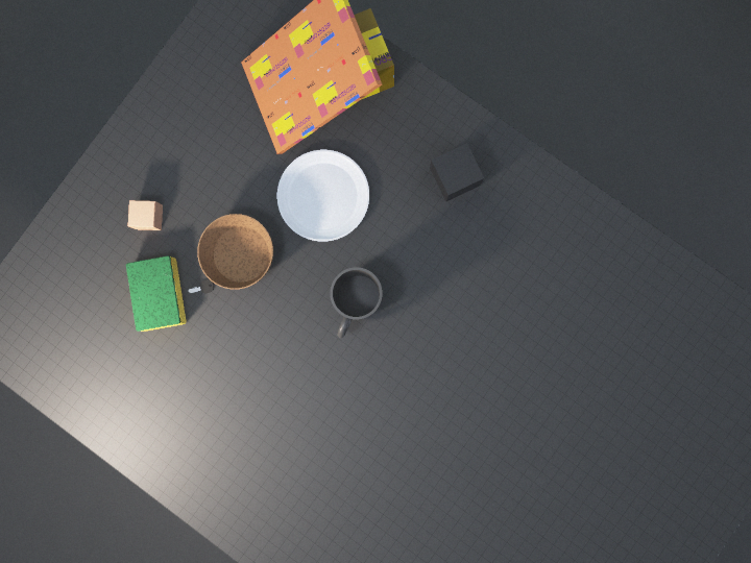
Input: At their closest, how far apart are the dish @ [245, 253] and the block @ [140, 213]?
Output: 7.7 centimetres
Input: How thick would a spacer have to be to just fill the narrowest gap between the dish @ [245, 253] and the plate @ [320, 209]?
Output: 3.6 centimetres
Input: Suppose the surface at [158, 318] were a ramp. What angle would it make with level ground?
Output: 0 degrees
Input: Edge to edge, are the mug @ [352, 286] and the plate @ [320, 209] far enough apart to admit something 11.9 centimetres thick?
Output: no
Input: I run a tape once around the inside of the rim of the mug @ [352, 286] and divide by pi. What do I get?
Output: 6.9 centimetres
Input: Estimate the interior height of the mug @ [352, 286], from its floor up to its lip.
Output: 7.7 centimetres
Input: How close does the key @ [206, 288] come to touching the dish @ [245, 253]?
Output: 1.7 centimetres
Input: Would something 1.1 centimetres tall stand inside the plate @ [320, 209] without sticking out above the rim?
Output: no
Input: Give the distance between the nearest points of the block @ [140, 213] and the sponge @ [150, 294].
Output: 4.7 centimetres
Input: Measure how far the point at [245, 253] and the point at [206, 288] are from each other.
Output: 8.2 centimetres
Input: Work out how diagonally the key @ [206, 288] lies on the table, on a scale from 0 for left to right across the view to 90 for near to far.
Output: 14 degrees
